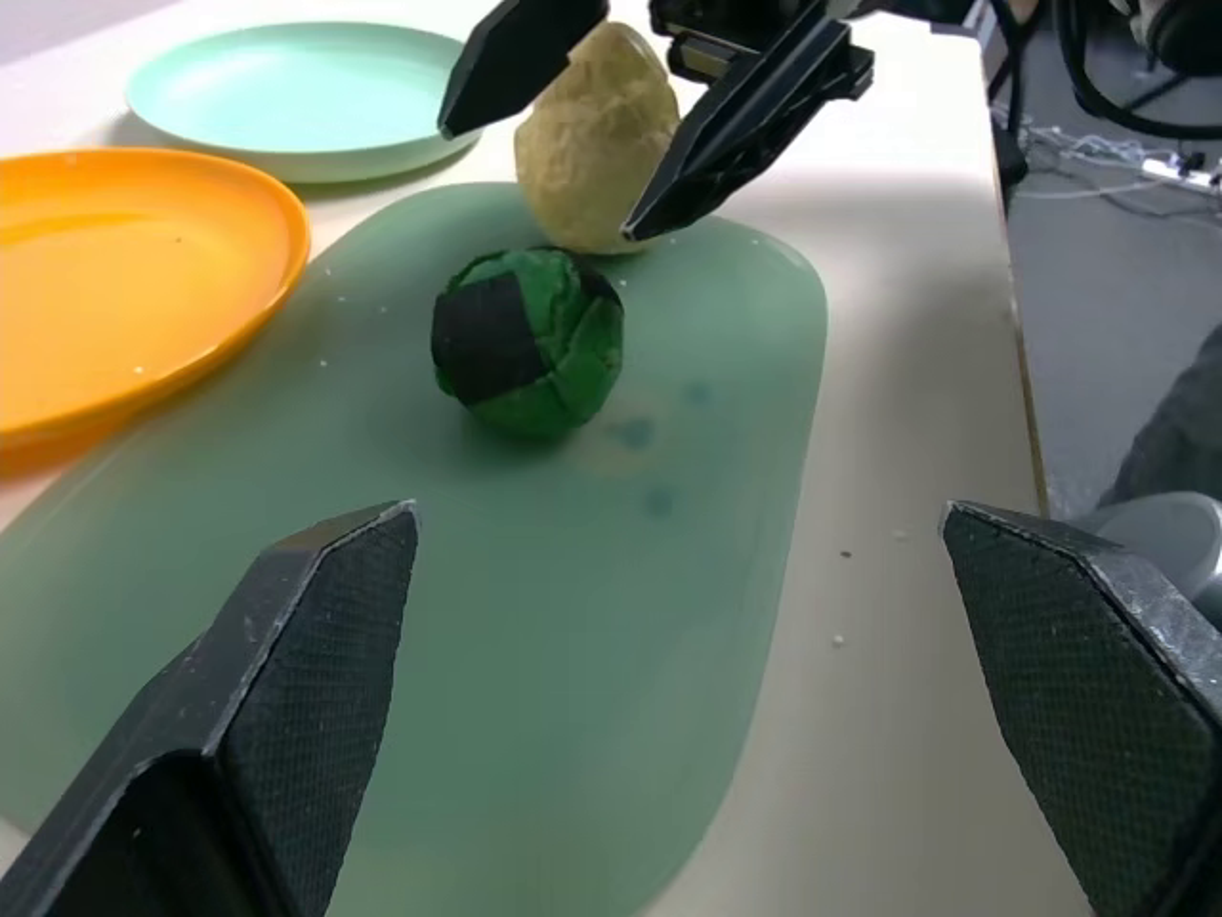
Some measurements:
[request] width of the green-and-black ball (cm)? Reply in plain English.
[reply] My estimate is 5.5 cm.
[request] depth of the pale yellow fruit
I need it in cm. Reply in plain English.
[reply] Estimated at 27.7 cm.
